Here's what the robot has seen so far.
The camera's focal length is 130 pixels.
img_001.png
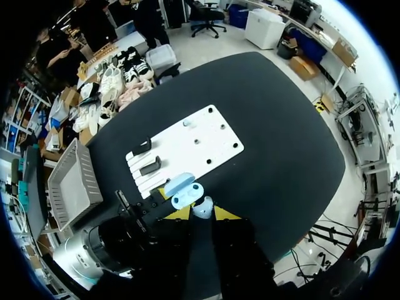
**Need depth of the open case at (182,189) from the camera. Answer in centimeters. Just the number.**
17.8

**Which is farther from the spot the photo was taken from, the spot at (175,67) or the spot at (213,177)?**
spot at (175,67)

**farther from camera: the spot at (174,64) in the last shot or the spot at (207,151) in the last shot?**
spot at (174,64) in the last shot

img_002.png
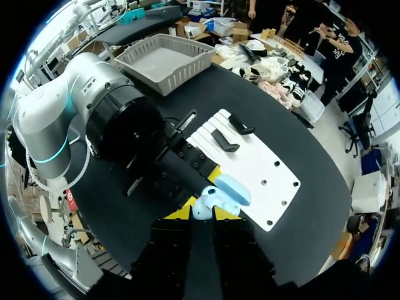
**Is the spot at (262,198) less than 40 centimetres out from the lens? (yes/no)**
Yes

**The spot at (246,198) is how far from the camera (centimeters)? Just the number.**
12.6

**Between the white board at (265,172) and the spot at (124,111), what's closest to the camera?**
spot at (124,111)

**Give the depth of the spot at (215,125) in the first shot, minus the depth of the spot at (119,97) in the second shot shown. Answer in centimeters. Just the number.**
27.1

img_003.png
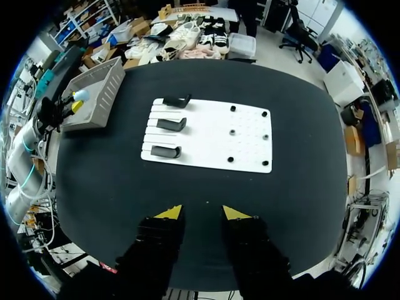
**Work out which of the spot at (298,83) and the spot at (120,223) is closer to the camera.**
spot at (120,223)

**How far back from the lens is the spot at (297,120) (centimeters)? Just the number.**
29.5

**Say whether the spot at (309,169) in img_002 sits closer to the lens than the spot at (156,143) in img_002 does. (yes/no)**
No

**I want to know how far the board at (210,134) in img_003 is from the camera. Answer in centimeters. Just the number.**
28.4

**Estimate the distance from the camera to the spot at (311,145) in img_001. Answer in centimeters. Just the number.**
33.5

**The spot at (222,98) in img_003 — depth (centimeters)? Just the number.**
30.8

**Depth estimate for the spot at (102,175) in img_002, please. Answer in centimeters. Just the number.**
28.9

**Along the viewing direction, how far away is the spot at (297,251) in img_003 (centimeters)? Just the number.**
23.5

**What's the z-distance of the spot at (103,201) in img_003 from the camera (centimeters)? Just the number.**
27.3

